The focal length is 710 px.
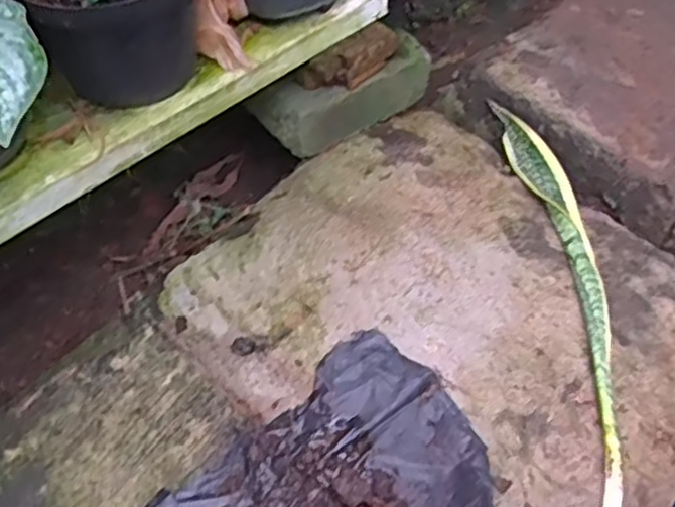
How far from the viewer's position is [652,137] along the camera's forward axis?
0.946m

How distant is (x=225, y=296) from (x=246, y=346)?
64 millimetres

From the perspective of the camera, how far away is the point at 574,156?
948mm

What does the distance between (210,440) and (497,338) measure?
30.1cm

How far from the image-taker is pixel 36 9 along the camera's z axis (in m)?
0.599

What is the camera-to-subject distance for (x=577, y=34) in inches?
42.68

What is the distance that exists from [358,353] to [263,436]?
12.4 centimetres

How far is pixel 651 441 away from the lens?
0.658 m

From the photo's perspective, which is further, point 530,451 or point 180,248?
point 180,248

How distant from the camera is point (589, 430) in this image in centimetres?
66.1

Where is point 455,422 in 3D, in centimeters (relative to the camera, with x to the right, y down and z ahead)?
(11.0, 15.7, 65.9)

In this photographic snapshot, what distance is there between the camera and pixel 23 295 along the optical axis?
0.860 metres

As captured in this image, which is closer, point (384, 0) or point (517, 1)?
point (384, 0)

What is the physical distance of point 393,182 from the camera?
849 mm

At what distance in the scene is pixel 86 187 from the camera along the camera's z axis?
2.126 feet

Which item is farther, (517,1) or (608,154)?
(517,1)

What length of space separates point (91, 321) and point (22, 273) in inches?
3.98

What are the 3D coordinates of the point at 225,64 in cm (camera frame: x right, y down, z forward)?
(-11.6, -19.6, 73.1)

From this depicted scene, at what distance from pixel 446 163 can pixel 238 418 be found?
411 mm

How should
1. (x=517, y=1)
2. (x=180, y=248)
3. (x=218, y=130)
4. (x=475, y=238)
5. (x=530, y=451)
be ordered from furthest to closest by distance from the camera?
(x=517, y=1)
(x=218, y=130)
(x=180, y=248)
(x=475, y=238)
(x=530, y=451)

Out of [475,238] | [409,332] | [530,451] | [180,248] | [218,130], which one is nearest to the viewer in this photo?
[530,451]

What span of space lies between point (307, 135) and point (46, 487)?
0.462m

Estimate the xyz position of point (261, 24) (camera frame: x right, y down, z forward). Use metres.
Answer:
(-0.084, -0.253, 0.780)
